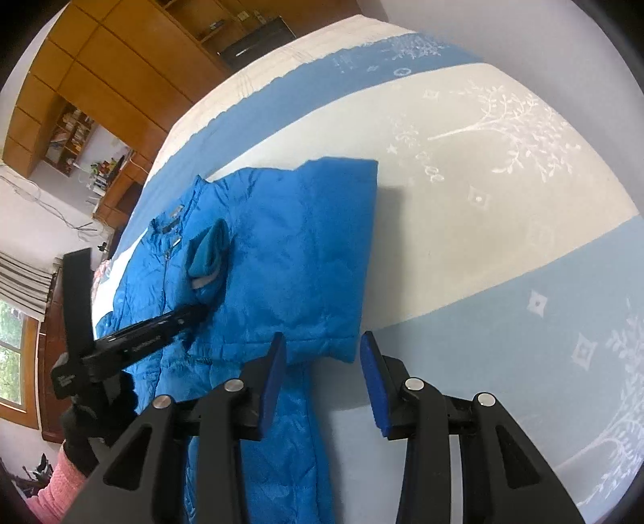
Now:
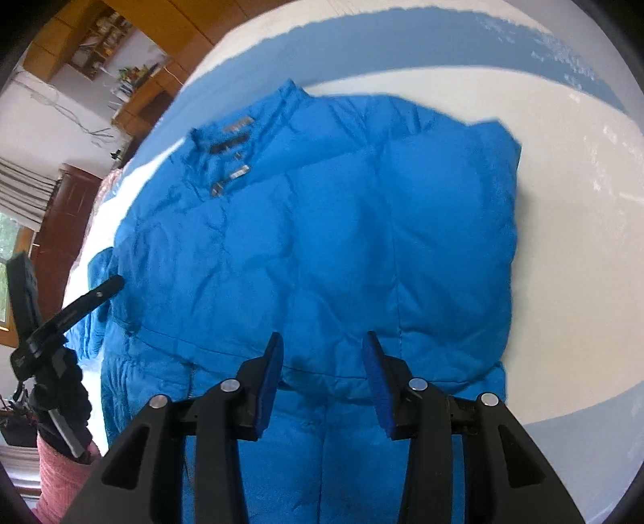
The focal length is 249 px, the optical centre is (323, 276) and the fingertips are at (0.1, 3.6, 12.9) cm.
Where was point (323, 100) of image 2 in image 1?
[212, 184]
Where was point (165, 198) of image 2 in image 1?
[141, 268]
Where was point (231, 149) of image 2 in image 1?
[173, 228]
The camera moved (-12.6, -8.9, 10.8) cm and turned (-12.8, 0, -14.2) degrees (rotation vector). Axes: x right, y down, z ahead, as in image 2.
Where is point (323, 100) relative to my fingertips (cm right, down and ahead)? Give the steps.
In image 1: (212, 184)
Lens distortion: too large to triangulate
Estimated depth ≈ 19.6 cm
Right of the camera ≈ -0.1 cm
Down from the camera ≈ -16.9 cm
From the fingertips = (right, down, depth) - fingertips = (-0.1, -16.9, 19.6) - (0.1, 3.6, 12.9) = (-0.2, -20.5, 6.7) cm
Between the fingers? no
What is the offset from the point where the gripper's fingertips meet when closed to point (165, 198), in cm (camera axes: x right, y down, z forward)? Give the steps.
In image 1: (141, 268)
Lens distortion: too large to triangulate
Estimated depth ≈ 25.1 cm
Right of the camera ≈ -19.6 cm
Down from the camera ≈ -9.6 cm
From the fingertips = (right, down, depth) - fingertips = (-19.6, -9.6, 25.1) - (0.1, 3.6, 12.9) = (-19.7, -13.2, 12.2) cm
Between the fingers? no
